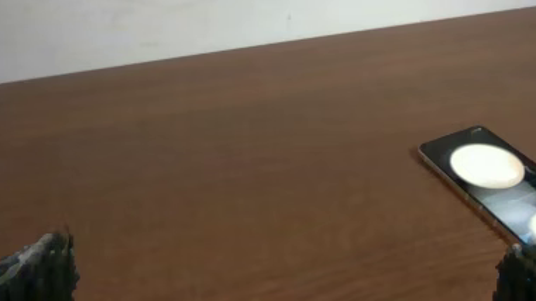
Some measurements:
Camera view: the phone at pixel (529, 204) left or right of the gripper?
Right
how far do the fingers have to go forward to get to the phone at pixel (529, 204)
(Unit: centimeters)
19.3 centimeters
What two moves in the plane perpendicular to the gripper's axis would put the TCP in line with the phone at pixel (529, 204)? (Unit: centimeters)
Right by 16.9 centimeters, down by 13.7 centimeters
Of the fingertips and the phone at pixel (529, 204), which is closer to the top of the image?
The phone at pixel (529, 204)
